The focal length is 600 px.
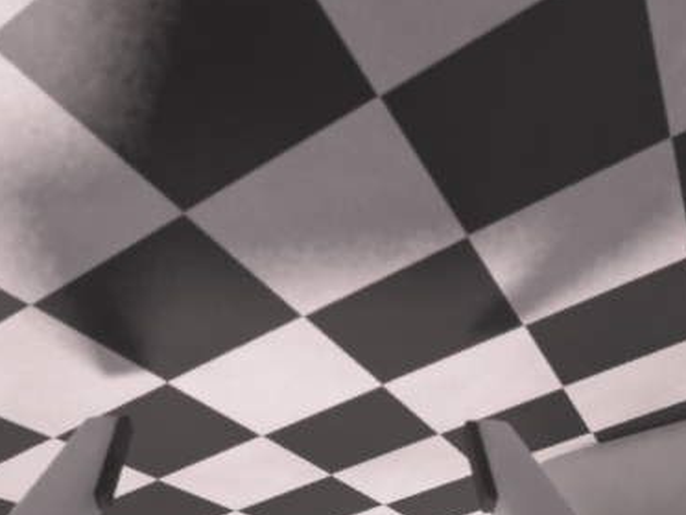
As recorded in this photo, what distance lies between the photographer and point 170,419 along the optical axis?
0.146 m

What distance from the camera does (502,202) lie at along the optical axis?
109 millimetres

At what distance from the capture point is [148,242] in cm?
10.2

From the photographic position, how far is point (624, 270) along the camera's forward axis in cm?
13.0

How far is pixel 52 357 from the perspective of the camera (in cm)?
12.1

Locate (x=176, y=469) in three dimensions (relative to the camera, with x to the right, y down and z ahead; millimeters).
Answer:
(-47, 60, 167)

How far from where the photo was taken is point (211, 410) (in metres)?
0.146

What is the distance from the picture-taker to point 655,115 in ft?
0.328

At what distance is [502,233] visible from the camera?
4.53 inches

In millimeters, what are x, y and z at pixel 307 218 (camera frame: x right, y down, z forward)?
(-6, -7, 104)

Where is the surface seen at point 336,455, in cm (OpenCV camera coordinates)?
(-0.2, 5.8, 17.5)

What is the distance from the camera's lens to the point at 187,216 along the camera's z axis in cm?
9.9
